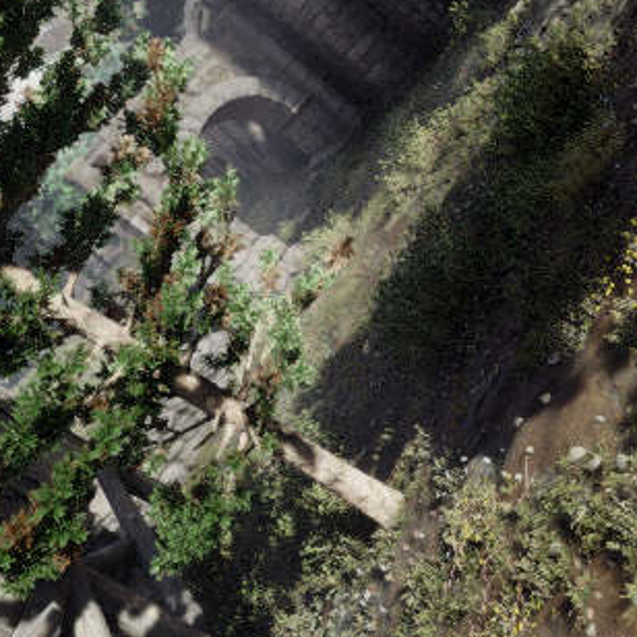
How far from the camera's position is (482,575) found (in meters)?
5.41

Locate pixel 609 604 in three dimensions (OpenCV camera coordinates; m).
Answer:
(1.72, 1.63, 4.30)

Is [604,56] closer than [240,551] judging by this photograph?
Yes

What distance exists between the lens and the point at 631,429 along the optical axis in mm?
4599

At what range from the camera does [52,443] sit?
20.7 feet

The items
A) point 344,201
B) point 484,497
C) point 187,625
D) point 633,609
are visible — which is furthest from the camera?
point 344,201

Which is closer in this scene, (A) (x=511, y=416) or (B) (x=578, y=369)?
(B) (x=578, y=369)

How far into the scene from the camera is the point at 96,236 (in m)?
6.80

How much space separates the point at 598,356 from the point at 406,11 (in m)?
13.3

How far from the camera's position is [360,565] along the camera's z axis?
25.9 feet

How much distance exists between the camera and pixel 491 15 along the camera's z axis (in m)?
12.6

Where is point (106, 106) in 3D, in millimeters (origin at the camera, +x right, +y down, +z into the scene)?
(-2262, -2285, 6753)

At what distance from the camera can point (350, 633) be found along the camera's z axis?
23.1 feet

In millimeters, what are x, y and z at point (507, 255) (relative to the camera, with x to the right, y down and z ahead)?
(2191, -786, 7650)

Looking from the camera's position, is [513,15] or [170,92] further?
[513,15]

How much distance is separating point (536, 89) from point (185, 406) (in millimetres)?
12162

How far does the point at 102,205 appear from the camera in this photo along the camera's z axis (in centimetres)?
652

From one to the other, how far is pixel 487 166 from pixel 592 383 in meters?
5.15

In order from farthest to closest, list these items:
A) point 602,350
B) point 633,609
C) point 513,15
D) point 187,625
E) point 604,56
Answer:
point 513,15 → point 187,625 → point 604,56 → point 602,350 → point 633,609

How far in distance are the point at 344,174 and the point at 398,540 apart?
41.2ft

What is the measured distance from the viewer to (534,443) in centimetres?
558

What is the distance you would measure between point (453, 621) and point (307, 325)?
29.8 ft

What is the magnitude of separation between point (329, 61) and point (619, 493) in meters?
16.5
